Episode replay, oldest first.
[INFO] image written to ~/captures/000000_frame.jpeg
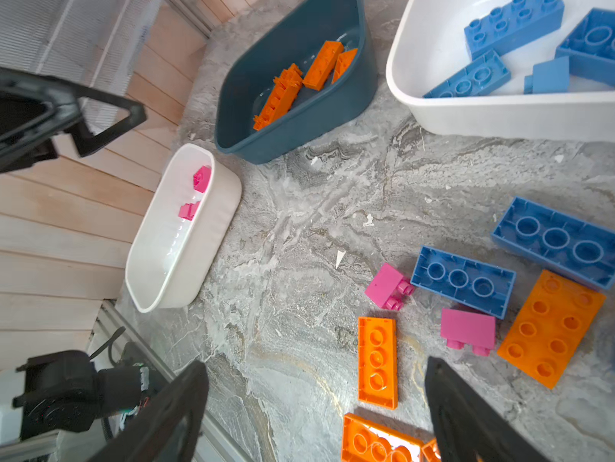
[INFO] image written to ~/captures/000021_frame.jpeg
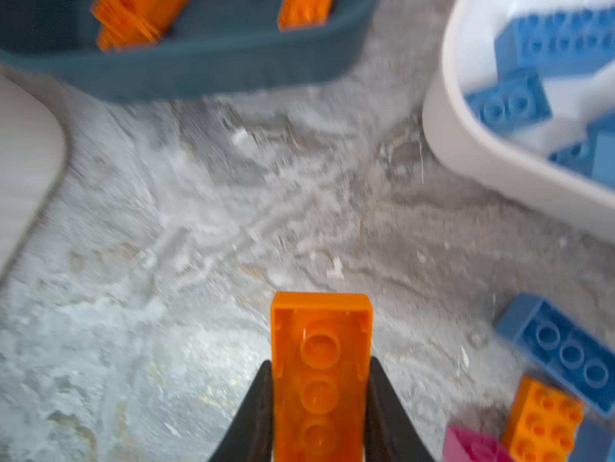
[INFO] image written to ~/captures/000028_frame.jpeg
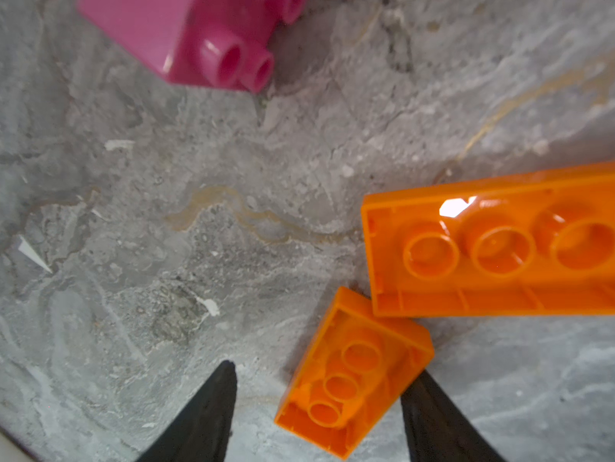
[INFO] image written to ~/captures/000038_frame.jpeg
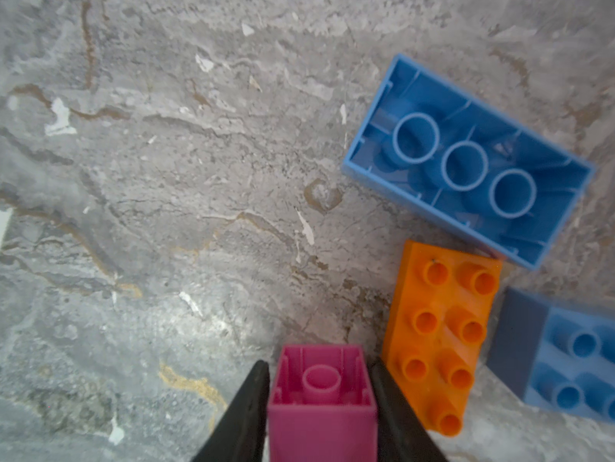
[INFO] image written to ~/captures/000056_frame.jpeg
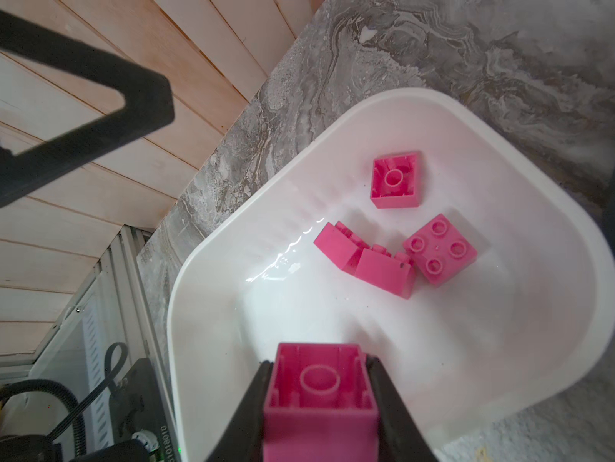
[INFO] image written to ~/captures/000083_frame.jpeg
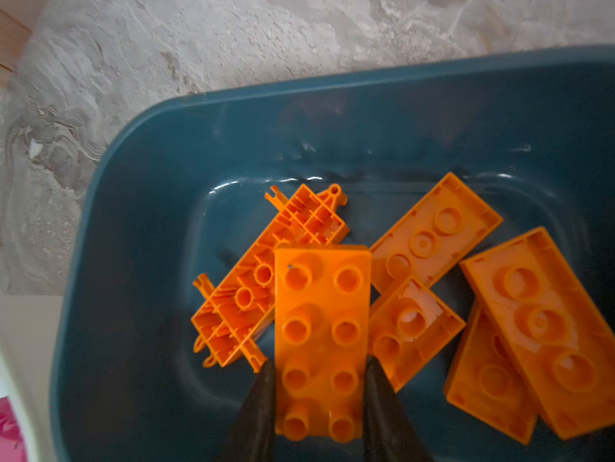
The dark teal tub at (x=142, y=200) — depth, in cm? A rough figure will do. about 15 cm
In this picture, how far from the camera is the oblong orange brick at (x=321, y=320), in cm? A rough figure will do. about 8 cm
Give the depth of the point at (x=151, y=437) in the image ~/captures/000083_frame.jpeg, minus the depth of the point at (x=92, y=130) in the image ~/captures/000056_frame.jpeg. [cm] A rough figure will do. 4 cm
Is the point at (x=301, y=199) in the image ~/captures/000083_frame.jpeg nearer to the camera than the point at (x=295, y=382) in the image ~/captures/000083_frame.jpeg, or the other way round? the point at (x=295, y=382) in the image ~/captures/000083_frame.jpeg
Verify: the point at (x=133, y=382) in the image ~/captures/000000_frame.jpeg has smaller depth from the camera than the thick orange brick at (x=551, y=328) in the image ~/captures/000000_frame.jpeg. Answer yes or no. no
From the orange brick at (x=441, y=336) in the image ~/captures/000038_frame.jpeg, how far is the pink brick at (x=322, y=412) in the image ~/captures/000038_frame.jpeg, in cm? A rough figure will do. about 5 cm
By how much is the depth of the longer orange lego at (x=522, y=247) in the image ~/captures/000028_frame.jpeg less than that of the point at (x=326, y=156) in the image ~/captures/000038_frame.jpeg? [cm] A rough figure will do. 4 cm
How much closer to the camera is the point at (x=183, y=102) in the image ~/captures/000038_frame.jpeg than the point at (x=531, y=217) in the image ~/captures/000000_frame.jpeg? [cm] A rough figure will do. 8 cm
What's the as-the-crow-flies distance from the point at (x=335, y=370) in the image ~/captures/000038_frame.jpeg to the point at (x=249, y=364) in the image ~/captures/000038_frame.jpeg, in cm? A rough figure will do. about 4 cm
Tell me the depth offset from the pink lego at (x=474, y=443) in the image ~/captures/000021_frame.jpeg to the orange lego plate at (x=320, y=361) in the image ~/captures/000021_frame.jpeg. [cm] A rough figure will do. about -8 cm
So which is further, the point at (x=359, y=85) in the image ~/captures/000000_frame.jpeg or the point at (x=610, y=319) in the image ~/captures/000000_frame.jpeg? the point at (x=359, y=85) in the image ~/captures/000000_frame.jpeg
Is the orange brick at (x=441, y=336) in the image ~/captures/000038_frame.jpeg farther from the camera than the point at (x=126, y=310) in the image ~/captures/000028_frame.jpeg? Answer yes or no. no
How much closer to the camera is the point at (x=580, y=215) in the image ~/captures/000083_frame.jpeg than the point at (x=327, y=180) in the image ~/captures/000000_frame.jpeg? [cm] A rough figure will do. 21 cm
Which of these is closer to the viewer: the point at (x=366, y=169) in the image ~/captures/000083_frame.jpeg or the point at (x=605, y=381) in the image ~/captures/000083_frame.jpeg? the point at (x=605, y=381) in the image ~/captures/000083_frame.jpeg
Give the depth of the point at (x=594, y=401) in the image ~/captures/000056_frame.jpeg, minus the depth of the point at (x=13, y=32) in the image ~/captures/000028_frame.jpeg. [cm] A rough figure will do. 4 cm
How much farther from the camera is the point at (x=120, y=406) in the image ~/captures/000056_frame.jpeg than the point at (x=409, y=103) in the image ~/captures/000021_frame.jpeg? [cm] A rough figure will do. 10 cm
